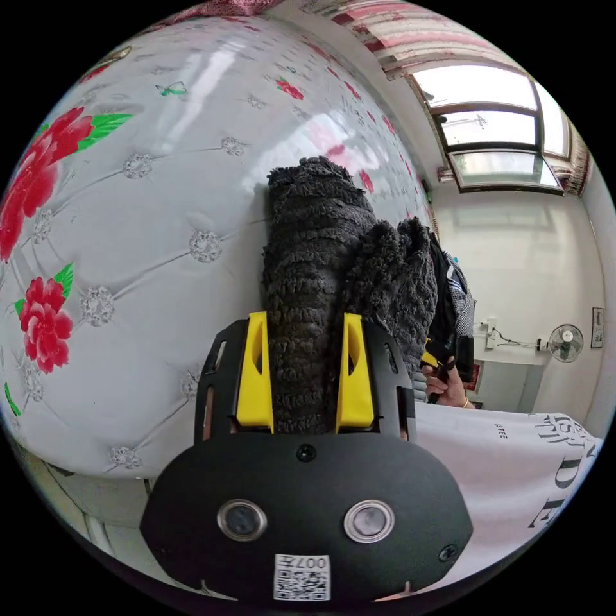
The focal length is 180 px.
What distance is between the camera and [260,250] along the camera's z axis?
156 mm

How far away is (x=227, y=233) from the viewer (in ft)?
0.431

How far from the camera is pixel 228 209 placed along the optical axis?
0.422 ft

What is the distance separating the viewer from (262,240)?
0.157m
